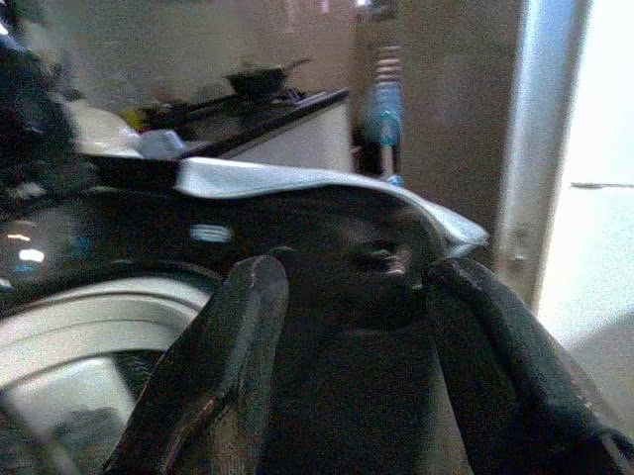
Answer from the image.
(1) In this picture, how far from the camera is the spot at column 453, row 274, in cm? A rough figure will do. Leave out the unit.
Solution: 9
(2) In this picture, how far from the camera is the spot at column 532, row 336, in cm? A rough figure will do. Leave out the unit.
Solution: 7
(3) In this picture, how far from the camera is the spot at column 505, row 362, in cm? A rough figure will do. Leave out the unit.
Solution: 6
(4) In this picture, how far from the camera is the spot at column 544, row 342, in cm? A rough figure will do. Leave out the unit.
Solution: 6
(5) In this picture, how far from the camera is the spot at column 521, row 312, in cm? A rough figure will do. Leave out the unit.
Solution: 7
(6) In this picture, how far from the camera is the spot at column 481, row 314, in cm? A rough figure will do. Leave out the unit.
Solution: 7
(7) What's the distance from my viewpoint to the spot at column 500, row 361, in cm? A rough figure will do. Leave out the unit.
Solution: 7
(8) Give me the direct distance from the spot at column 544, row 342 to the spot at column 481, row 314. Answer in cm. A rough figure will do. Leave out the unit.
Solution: 1
